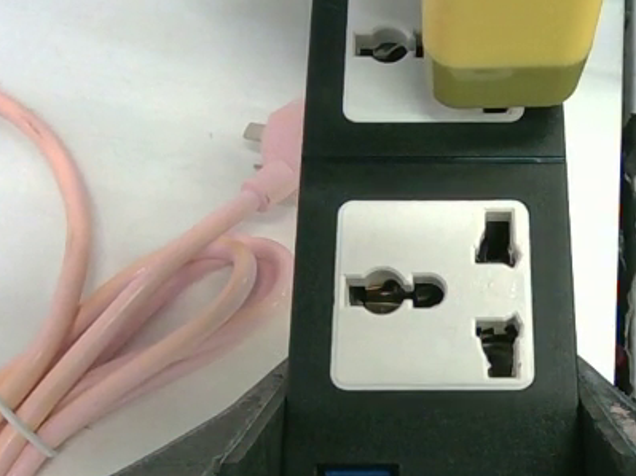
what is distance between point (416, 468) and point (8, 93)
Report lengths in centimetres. 22.6 centimetres
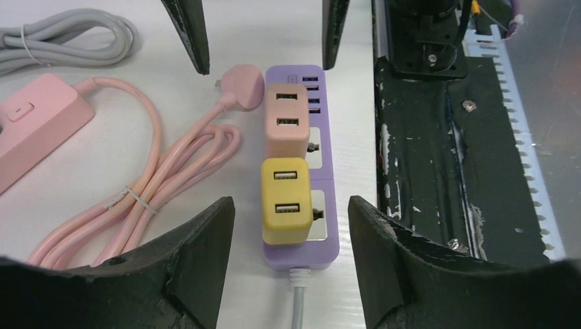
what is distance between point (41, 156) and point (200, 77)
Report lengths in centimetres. 14.3 centimetres
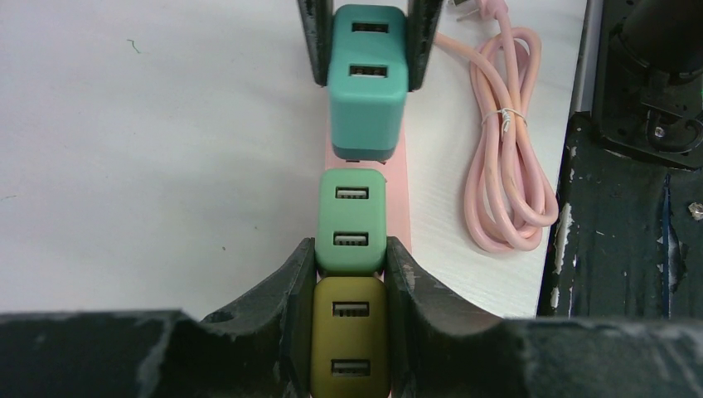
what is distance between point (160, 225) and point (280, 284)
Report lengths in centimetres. 13.9 centimetres
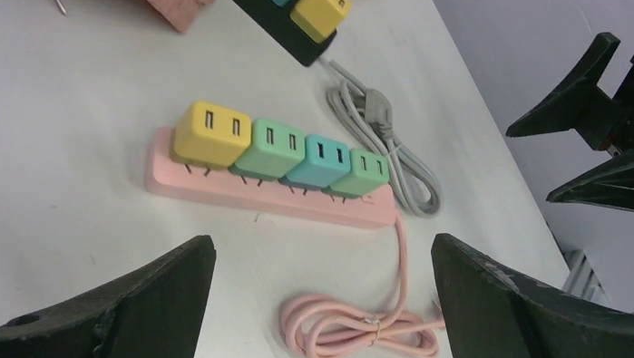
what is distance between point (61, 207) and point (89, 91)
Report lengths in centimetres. 8.6 centimetres
